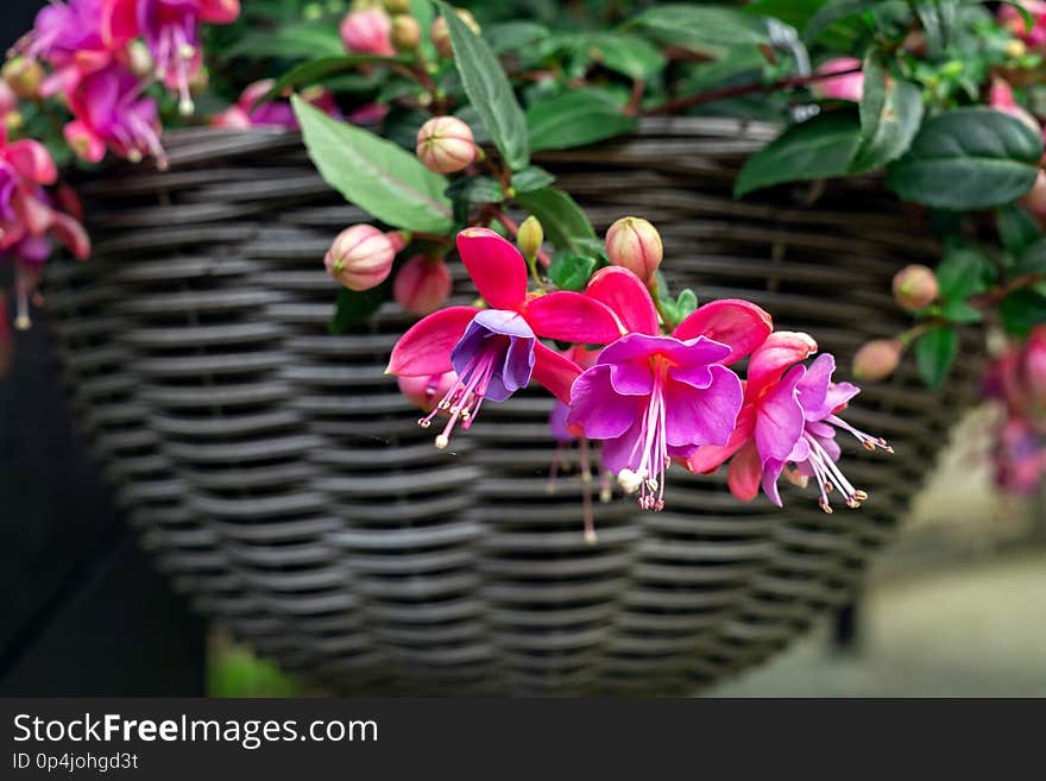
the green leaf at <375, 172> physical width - 22 mm.
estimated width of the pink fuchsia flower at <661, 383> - 49 mm.
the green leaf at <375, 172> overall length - 61 mm.
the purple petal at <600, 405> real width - 18 mm.
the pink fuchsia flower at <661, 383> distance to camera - 393 mm.
